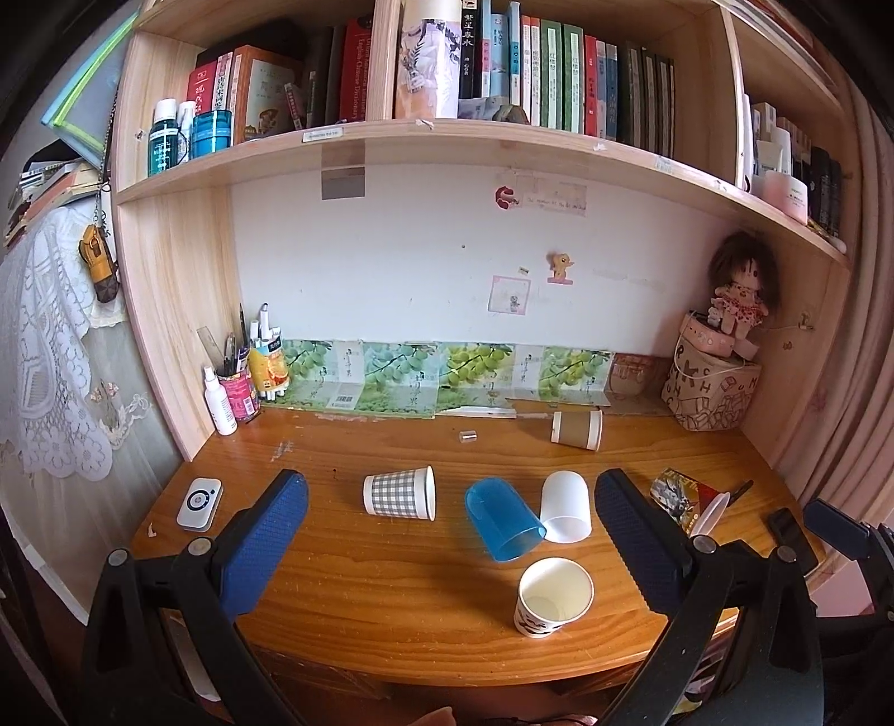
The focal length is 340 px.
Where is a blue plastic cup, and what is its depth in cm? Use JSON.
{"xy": [510, 530], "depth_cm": 35.7}
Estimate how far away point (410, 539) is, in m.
0.404
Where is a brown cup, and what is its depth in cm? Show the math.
Location: (579, 429)
Endpoints: (575, 446), (578, 411)
Apparent size = sqrt((578 - 575)^2 + (446 - 411)^2) = 35 px
True size ≈ 5.8 cm
Depth = focal length * true size / apparent size = 340 * 5.8 / 35 = 56.3 cm
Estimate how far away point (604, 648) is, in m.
0.259
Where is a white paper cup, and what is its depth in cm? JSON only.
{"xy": [566, 520], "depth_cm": 38.5}
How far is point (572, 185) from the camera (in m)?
0.518
